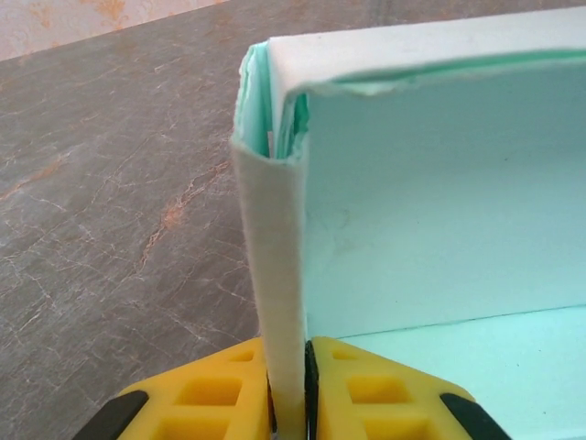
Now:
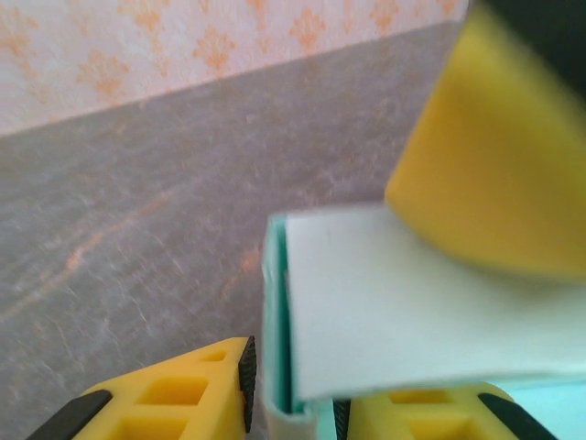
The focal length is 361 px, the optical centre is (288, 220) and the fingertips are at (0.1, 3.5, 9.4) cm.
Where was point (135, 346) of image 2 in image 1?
[39, 328]
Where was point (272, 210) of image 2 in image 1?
[193, 160]
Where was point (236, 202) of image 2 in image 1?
[151, 155]
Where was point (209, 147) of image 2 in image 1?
[112, 101]
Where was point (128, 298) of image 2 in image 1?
[25, 276]
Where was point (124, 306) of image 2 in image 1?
[20, 286]
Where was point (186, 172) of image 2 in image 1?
[86, 130]
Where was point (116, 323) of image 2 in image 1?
[10, 307]
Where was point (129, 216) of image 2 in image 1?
[17, 185]
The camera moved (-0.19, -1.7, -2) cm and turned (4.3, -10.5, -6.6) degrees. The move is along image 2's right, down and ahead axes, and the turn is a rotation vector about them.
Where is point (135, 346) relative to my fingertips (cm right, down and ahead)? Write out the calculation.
Same point in image 1: (39, 328)
Lens distortion: small
Without the rotation = (39, 328) rotated by (-4.3, 10.5, 6.6) degrees = (112, 322)
Shift in y = 322 - 346 = -24 px
Pixels from centre = 322 - 220 = 102 px
Depth = (focal length * move down - pixels from centre * move ahead) / shift = (361 * (-1.7) - 102 * (-2)) / (-24) = (-613.7 - (-204)) / (-24) = -409.7 / (-24) = 17.1 cm
Right of the camera = (x - centre x) * depth / focal length = (135 - 288) * 17.1 / 361 = -7.2 cm
Down from the camera = (y - centre y) * depth / focal length = (346 - 220) * 17.1 / 361 = 6.0 cm
From the fingertips = (right, down, depth) - fingertips = (-7.2, 6.0, 17.1) - (0.1, 3.5, 9.4) = (-7.3, 2.5, 7.7) cm
Is that point where the fingertips would close? no
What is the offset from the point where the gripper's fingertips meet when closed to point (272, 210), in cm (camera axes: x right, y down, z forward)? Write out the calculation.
Same point in image 1: (193, 160)
Lens distortion: small
Without the rotation = (193, 160) rotated by (-4.3, 10.5, 6.6) degrees = (267, 183)
Shift in y = 183 - 210 = -27 px
Pixels from centre = 183 - 220 = -37 px
Depth = (focal length * move down - pixels from centre * move ahead) / shift = (361 * (-1.7) - (-37) * (-2)) / (-27) = (-613.7 - 74) / (-27) = -687.7 / (-27) = 25.5 cm
Right of the camera = (x - centre x) * depth / focal length = (272 - 288) * 25.5 / 361 = -1.1 cm
Down from the camera = (y - centre y) * depth / focal length = (210 - 220) * 25.5 / 361 = -0.7 cm
From the fingertips = (right, down, depth) - fingertips = (-1.1, -0.7, 25.5) - (0.1, 3.5, 9.4) = (-1.2, -4.2, 16.1) cm
Is that point where the fingertips would close? no
